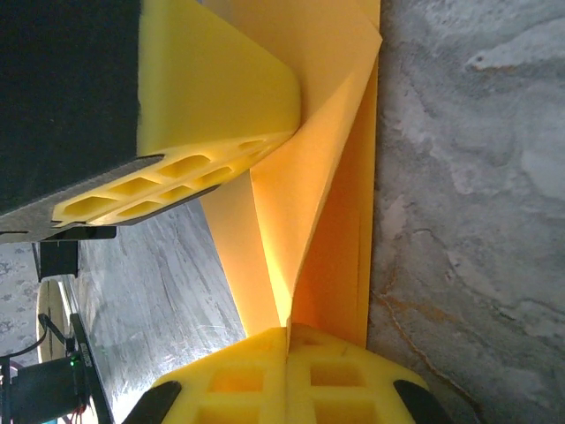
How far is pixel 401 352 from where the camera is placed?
0.075m

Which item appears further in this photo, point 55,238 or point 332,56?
point 55,238

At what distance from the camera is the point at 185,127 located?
6.6 centimetres

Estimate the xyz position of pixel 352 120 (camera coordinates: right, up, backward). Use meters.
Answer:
(0.016, 0.021, -0.078)

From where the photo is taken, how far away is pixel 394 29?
7.4cm

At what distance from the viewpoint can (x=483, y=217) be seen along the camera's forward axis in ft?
0.201

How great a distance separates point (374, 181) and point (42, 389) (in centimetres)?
44.2

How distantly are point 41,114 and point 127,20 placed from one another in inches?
0.93

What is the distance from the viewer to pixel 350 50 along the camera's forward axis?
7.8 centimetres

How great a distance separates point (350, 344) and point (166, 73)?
2.69 inches

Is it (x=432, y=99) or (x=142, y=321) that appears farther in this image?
(x=142, y=321)

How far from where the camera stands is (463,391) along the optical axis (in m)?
0.065

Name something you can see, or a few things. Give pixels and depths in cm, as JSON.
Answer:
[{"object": "paper plane", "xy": [331, 177], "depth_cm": 8.2}]

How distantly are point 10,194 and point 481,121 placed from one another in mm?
87

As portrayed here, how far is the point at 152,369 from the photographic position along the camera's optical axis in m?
0.215

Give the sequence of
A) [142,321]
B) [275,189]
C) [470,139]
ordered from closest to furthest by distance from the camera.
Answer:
[470,139] → [275,189] → [142,321]

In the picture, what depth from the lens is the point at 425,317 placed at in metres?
0.070

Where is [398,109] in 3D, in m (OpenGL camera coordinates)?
(0.025, 0.022, -0.074)
